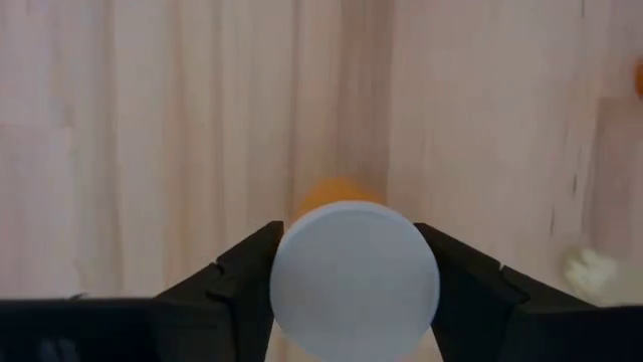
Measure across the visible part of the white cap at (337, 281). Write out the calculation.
Real span ≈ 4.2 cm
Edges: (270, 281), (438, 281)
Span in the image = 438 − 270 = 168 px
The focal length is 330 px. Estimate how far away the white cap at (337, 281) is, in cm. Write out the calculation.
Distance from the camera = focal length × real span / span in the image = 330 × 4.2 / 168 = 8.2 cm
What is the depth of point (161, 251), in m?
0.169
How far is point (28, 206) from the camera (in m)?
0.166
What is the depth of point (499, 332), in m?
0.062
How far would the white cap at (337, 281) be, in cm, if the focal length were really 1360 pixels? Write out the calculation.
Distance from the camera = focal length × real span / span in the image = 1360 × 4.2 / 168 = 34.0 cm
